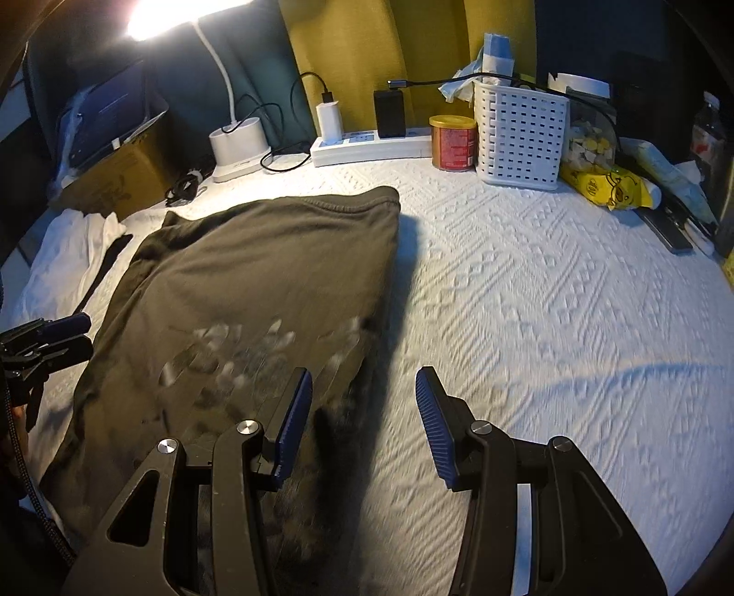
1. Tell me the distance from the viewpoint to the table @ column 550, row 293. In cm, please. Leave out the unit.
16.4
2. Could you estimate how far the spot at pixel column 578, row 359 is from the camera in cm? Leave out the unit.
12.9
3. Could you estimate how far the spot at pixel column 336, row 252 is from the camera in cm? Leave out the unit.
20.0
